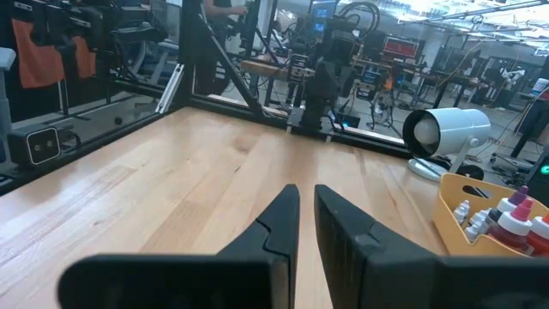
how far is the yellow bin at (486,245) away from the gripper tips
A rough figure will do.
Around 31 cm
Along the line the hand is pointing, how far ahead of the fingertips does the red cap at (521,213) lie? A rough figure will do.
Around 17 cm
Please give the horizontal and the vertical move that line up the jaws with the red cap at (521,213). A rough figure will do.
27 cm right and 12 cm down
